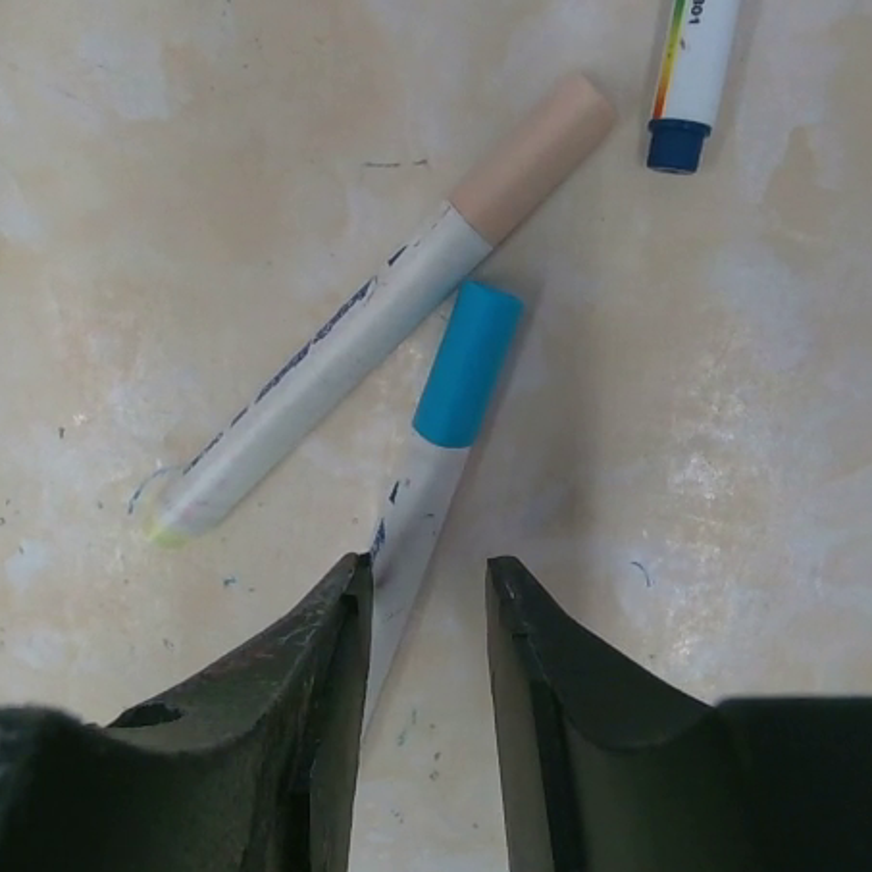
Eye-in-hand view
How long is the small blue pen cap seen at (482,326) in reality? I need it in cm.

Around 3.1 cm

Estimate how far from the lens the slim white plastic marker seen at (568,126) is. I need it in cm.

Around 13.6 cm

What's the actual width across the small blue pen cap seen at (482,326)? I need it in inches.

Around 0.5 in

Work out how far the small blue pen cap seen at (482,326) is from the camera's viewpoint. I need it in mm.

Around 138 mm

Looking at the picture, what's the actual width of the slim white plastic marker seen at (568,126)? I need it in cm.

Around 1.2 cm

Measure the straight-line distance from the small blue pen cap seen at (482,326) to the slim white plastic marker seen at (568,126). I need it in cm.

Around 3.9 cm

